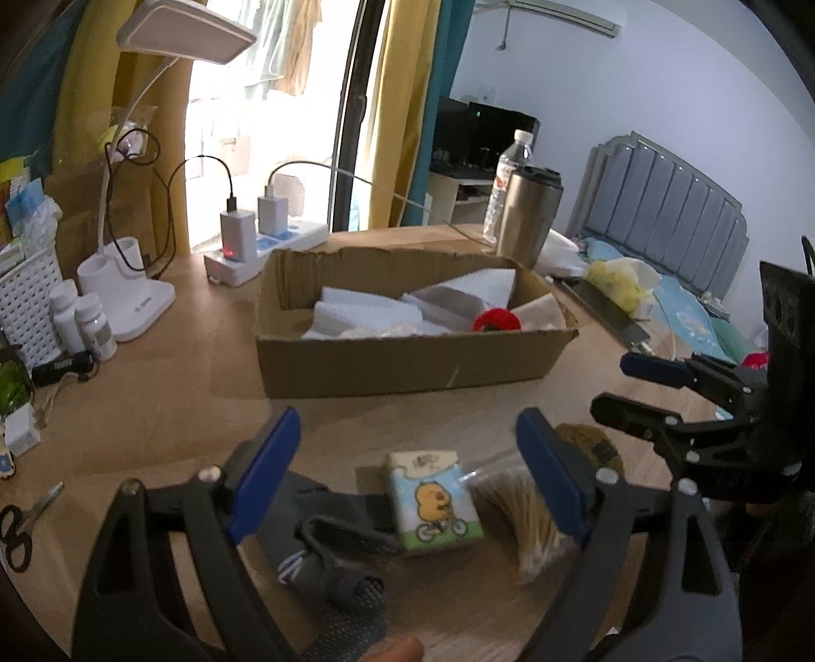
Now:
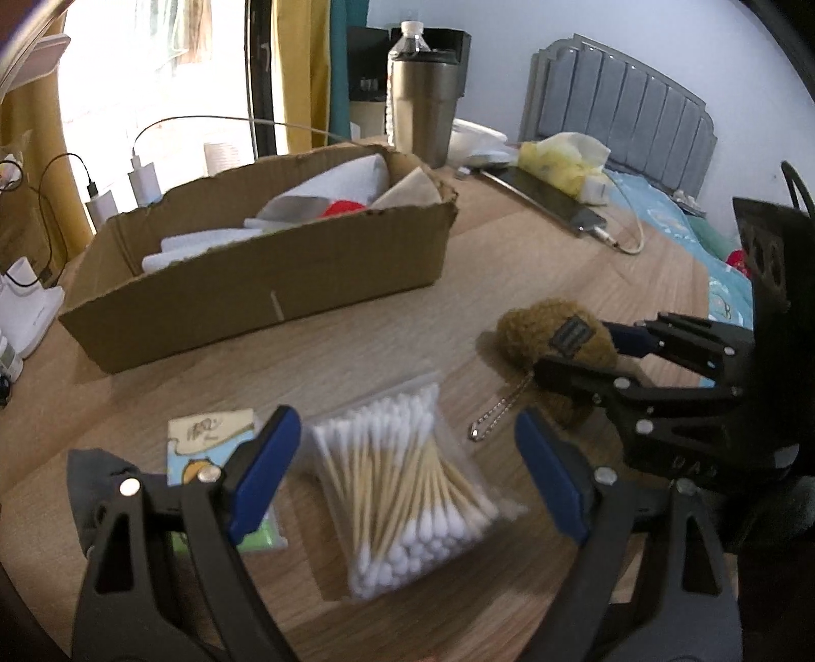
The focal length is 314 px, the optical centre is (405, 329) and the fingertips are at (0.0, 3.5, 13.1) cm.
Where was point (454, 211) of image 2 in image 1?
[576, 334]
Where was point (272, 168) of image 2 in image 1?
[434, 258]
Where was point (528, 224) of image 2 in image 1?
[597, 336]
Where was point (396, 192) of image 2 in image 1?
[532, 307]
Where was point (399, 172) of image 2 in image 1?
[526, 286]
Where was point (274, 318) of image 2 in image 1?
[440, 385]
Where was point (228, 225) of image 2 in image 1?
[387, 294]
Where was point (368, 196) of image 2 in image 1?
[506, 303]
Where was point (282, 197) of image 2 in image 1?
[440, 286]
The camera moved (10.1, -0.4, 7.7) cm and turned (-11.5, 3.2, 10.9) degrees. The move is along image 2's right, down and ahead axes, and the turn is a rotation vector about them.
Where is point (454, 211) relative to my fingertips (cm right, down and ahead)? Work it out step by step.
Same point in image 1: (576, 334)
Lens distortion: too large to triangulate
Depth ≈ 17.1 cm
Right of the camera ≈ 2.8 cm
Down from the camera ≈ -6.9 cm
From the fingertips = (right, down, depth) - fingertips = (2.8, -6.9, 17.1) - (0.0, 3.5, 13.1) = (2.8, -10.4, 4.0) cm
Between the fingers? no
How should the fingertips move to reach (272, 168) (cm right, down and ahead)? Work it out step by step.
Same point in image 1: (434, 258)
Lens distortion: too large to triangulate
Depth ≈ 21.3 cm
Right of the camera ≈ -10.8 cm
Down from the camera ≈ -13.1 cm
From the fingertips = (right, down, depth) - fingertips = (-10.8, -13.1, 21.3) - (0.0, 3.5, 13.1) = (-10.8, -16.6, 8.2) cm
Between the fingers? no
